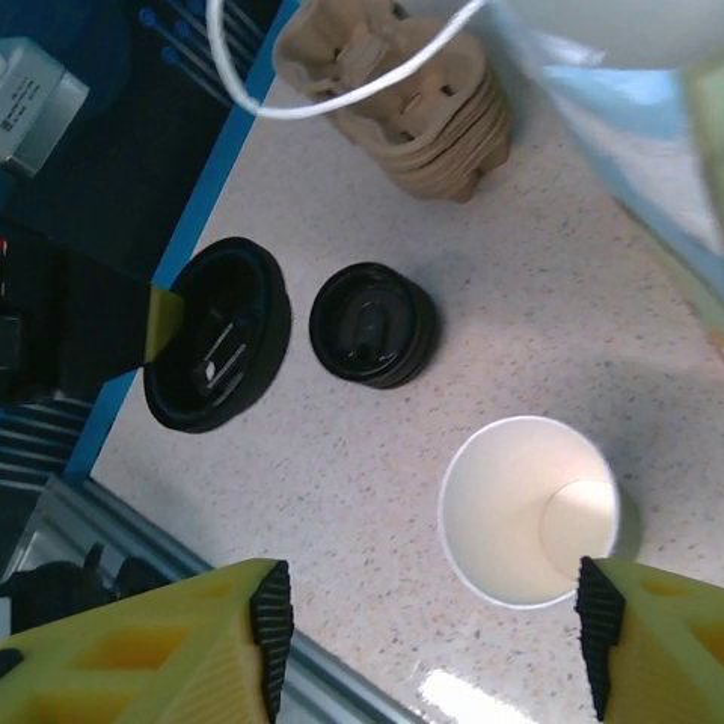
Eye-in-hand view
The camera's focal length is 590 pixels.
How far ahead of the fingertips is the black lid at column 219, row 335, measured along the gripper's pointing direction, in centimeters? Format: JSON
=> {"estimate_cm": 19.9}
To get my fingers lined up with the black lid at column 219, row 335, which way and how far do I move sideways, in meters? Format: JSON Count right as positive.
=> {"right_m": -0.103}
